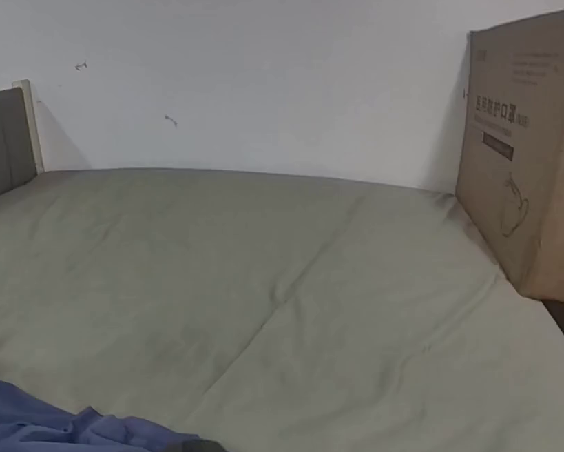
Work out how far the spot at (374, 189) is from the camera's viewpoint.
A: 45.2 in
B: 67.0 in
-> A
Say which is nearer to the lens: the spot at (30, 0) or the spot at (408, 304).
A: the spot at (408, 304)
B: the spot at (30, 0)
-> A
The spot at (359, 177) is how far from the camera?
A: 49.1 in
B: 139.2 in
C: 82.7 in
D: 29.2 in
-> A
